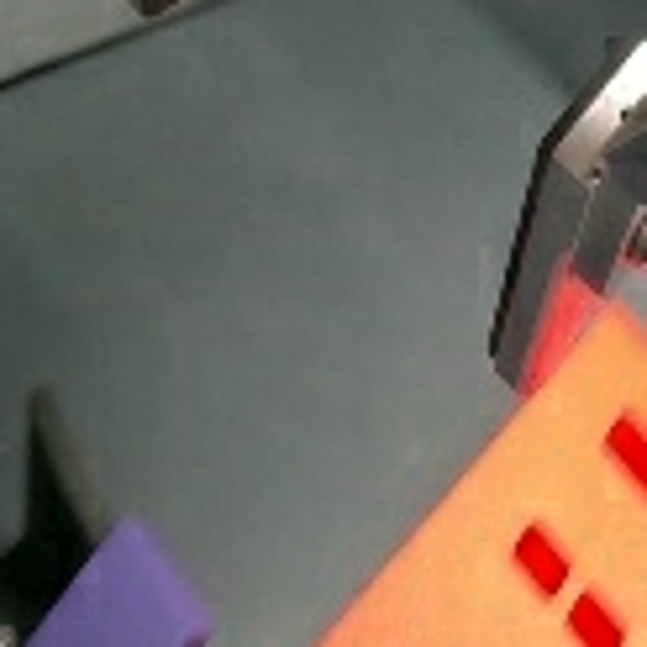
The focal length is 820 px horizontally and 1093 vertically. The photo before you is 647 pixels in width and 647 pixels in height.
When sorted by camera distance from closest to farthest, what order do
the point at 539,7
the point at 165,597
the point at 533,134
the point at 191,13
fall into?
the point at 165,597 < the point at 191,13 < the point at 533,134 < the point at 539,7

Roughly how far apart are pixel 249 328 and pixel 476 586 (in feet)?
0.466

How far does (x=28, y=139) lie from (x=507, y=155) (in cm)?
27.9

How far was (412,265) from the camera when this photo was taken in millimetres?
432

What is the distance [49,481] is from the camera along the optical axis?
0.828 feet

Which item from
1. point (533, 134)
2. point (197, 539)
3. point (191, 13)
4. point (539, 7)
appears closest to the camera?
point (197, 539)

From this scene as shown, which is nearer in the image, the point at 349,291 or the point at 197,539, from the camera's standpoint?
the point at 197,539

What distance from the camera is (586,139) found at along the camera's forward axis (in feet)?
0.373

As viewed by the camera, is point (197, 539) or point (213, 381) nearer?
point (197, 539)

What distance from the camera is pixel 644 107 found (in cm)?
11.1

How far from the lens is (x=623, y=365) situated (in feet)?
1.197

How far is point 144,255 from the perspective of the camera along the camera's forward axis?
381 mm

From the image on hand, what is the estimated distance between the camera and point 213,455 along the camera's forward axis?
0.340m

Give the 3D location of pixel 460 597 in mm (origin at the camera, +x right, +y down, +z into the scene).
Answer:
(46, 70, 283)

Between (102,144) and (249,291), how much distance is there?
3.77 inches

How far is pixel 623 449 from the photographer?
349mm

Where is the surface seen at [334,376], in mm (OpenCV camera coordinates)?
(5, 18, 379)

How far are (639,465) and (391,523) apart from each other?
0.103 metres

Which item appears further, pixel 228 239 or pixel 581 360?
pixel 228 239

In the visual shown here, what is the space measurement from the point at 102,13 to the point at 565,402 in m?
0.280

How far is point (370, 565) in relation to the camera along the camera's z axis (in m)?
0.338

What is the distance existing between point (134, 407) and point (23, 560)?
7.0 centimetres

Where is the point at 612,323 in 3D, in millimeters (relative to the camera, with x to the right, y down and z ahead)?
(131, 0, 376)
